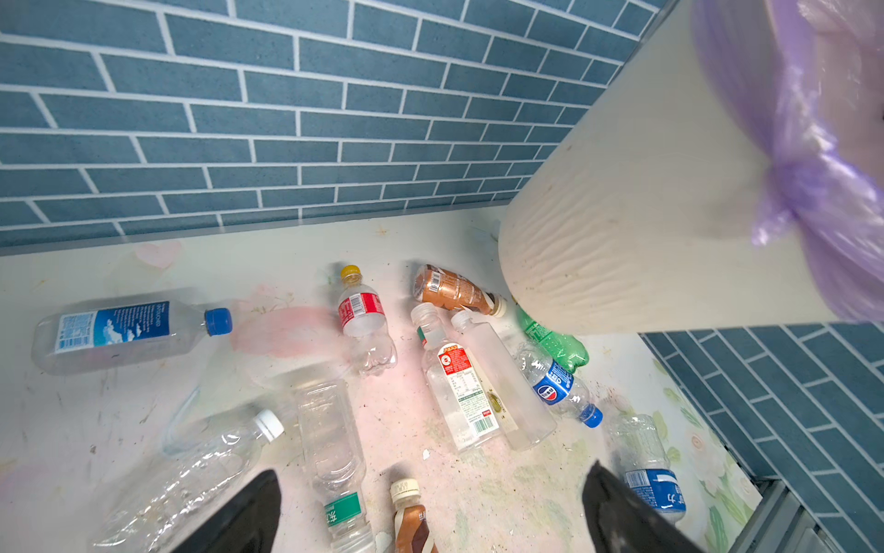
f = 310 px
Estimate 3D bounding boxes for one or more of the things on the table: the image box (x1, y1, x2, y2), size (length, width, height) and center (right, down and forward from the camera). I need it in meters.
clear plastic bottle: [451, 310, 556, 451], [0.192, 0.054, 0.066], [0.073, 0.144, 0.455] m
clear plastic bottle: [411, 303, 500, 452], [0.195, 0.056, 0.060], [0.004, 0.131, 0.438] m
clear plastic bottle: [338, 265, 397, 374], [0.156, 0.052, 0.063], [-0.117, 0.064, 0.437] m

